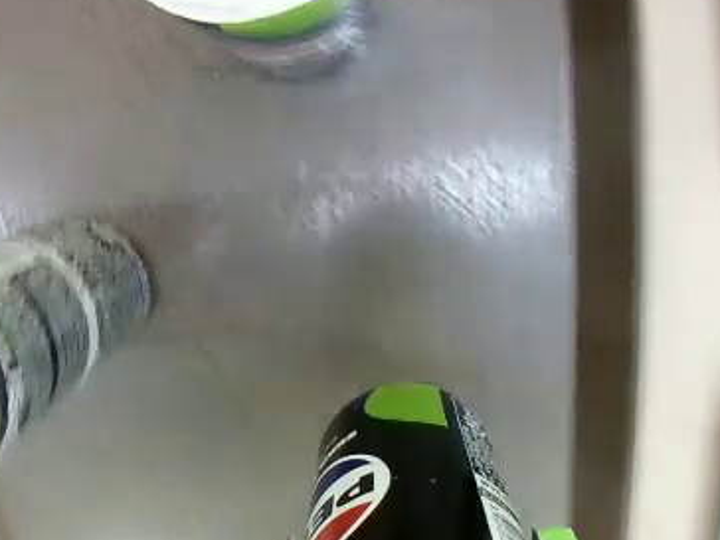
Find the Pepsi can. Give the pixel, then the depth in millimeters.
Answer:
(414, 539), 118 millimeters

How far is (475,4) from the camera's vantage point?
0.230 m

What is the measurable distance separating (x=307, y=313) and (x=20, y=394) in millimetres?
120

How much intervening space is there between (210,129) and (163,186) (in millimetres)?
26

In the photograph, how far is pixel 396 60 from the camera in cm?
23.4

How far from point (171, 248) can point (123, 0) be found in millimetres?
91

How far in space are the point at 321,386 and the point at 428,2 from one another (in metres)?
0.140

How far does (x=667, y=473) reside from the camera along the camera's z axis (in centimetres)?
26.3

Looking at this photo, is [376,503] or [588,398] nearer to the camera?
[376,503]

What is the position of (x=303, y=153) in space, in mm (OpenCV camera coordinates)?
(-19, -40, 242)

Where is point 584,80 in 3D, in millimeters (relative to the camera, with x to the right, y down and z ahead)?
(75, -66, 232)

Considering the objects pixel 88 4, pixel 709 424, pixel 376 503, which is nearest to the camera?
pixel 376 503

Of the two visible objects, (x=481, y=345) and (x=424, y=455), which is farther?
(x=481, y=345)

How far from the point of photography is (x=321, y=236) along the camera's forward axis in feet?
0.809

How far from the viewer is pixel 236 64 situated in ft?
0.775

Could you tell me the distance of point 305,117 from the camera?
0.785 feet

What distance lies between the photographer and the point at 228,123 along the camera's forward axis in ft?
0.789

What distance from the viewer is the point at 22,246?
0.610 ft
